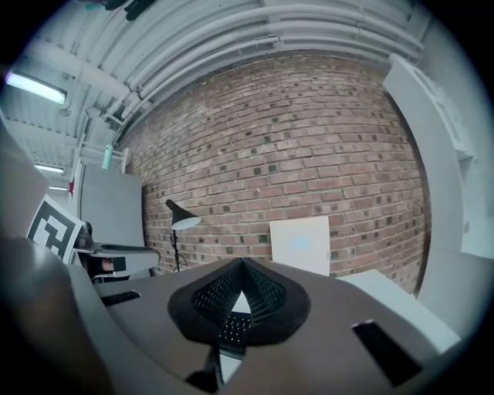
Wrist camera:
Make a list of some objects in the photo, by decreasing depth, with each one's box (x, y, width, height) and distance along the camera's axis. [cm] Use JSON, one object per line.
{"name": "black desk lamp", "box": [165, 199, 36, 73], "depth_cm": 45.1}
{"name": "white board", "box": [269, 216, 61, 59], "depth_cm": 42.9}

